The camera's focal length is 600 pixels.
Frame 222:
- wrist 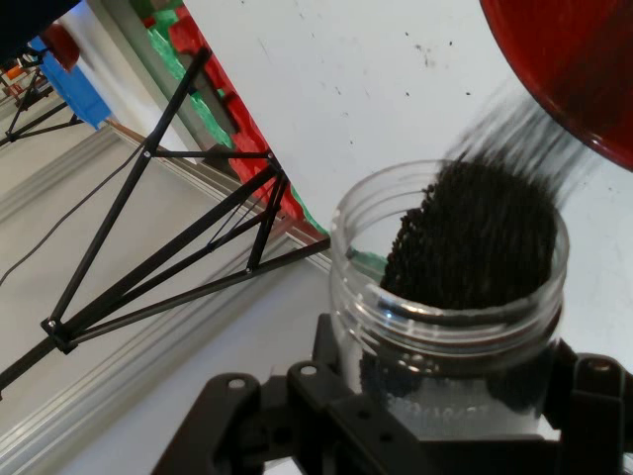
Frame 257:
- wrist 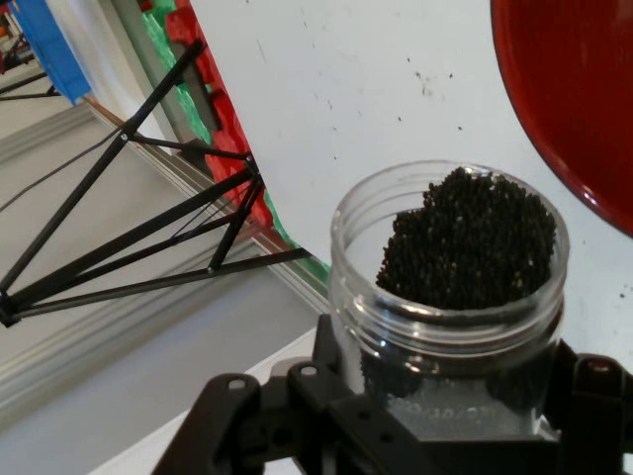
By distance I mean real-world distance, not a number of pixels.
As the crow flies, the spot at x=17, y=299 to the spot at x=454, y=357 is 82.5 centimetres.
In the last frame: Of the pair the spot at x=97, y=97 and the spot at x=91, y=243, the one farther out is the spot at x=97, y=97.
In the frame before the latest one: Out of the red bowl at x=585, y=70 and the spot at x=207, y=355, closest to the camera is the red bowl at x=585, y=70.
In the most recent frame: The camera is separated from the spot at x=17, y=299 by 83.0 centimetres.
